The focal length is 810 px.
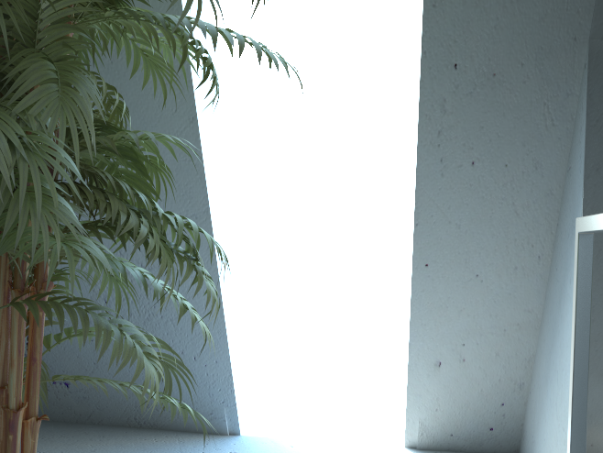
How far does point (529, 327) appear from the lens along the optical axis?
9.12ft

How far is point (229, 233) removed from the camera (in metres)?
2.97

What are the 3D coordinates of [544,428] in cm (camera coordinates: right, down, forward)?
(78, 65, 259)

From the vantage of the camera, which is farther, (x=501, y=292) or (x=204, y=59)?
(x=501, y=292)

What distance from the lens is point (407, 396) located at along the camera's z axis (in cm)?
305

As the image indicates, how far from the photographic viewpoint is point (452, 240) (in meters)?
2.61

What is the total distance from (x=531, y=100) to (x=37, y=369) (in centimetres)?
153

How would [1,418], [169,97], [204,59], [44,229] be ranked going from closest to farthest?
[44,229], [1,418], [204,59], [169,97]

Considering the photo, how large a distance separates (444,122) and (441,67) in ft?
0.57

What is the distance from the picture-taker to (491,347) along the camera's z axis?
2.85 m

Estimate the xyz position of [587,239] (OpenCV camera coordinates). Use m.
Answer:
(0.55, 0.03, 1.57)

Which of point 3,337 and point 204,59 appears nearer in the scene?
point 3,337

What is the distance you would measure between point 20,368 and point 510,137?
5.05ft

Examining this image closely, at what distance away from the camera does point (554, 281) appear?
253cm

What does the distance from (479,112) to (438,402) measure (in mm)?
1208

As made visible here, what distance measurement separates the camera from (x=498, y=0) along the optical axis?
2.15m

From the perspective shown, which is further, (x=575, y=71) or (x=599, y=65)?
(x=575, y=71)

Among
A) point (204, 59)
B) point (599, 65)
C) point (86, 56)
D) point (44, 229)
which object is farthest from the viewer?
point (599, 65)

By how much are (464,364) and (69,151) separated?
6.04 ft

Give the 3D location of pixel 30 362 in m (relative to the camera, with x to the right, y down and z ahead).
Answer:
(-0.50, 0.25, 1.48)

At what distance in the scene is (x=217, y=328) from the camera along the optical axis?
297 cm

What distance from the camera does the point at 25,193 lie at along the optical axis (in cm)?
112

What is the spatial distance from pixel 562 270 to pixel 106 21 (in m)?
1.48
